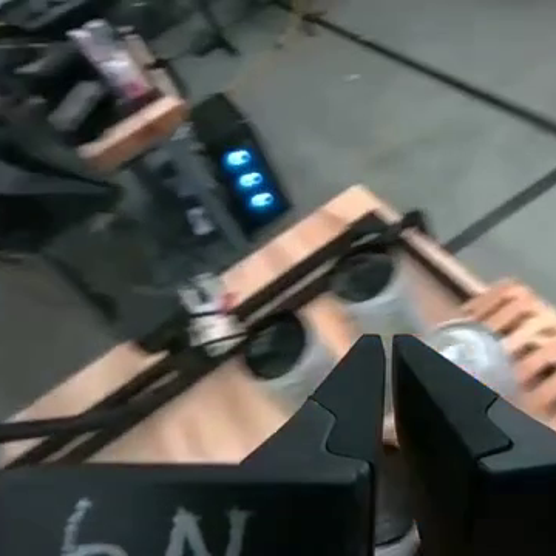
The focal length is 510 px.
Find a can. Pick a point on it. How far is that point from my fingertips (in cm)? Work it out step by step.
Where the fingertips would meet: pixel (396, 360), depth ≈ 10.9 cm
Can: pixel (465, 342), depth ≈ 32.7 cm
Forward = object depth − fingertip depth = 32.7 − 10.9 = 21.8 cm
Right of the fingertips ≈ 6.6 cm
Down from the fingertips ≈ 2.6 cm
Distance = √(forward² + right² + down²) = √(21.8² + 6.6² + 2.6²) = 22.9 cm
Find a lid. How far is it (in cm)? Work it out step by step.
Location: (277, 340)
Edge pixels: (248, 368), (301, 326)
Span in the image = √((301 − 248)² + (368 − 326)²) = 68 px
Real span ≈ 4.5 cm
Depth = focal length × real span / span in the image = 510 × 4.5 / 68 = 33.8 cm
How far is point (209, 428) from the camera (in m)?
0.71
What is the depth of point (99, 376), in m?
0.87
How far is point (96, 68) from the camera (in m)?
0.33
